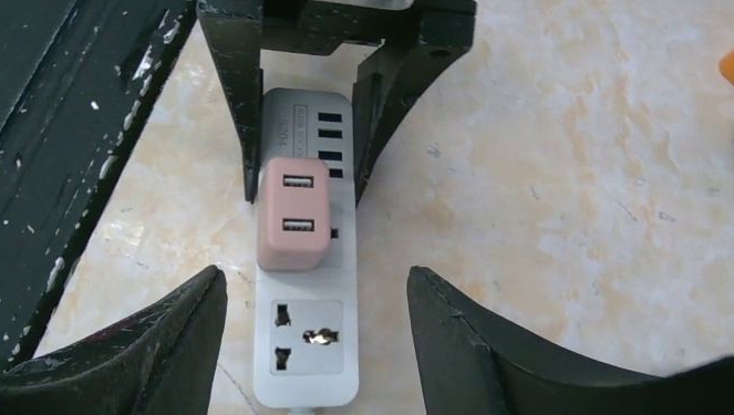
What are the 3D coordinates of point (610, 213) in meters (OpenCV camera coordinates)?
(0.144, 0.003, 0.294)

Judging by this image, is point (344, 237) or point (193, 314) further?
point (344, 237)

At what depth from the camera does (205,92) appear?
0.281 metres

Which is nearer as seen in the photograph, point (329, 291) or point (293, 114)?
point (329, 291)

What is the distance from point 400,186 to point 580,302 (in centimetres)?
12.0

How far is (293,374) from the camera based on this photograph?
0.212 m

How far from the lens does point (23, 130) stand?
25.5 centimetres

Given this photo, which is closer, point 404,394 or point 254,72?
point 254,72

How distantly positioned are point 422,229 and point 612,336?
0.395 feet

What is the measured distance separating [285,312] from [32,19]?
235mm

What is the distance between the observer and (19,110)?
258 millimetres

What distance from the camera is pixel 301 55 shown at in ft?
0.973

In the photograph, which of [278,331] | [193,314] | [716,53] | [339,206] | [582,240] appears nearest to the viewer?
[193,314]

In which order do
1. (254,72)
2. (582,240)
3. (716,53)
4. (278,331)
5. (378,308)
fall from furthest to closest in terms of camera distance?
(716,53) > (582,240) > (378,308) > (278,331) > (254,72)

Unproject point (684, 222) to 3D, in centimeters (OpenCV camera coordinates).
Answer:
(19.0, 0.9, 29.9)

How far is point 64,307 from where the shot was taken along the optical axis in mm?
236

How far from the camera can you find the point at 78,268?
9.53 inches

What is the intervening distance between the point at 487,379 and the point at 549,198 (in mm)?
230

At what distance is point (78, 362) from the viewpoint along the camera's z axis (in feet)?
0.245

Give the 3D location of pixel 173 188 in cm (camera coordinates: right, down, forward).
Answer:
(-10.9, -1.1, 26.1)

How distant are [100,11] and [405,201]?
8.64 inches

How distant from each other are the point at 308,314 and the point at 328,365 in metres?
0.025

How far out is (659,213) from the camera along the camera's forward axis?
11.75 inches
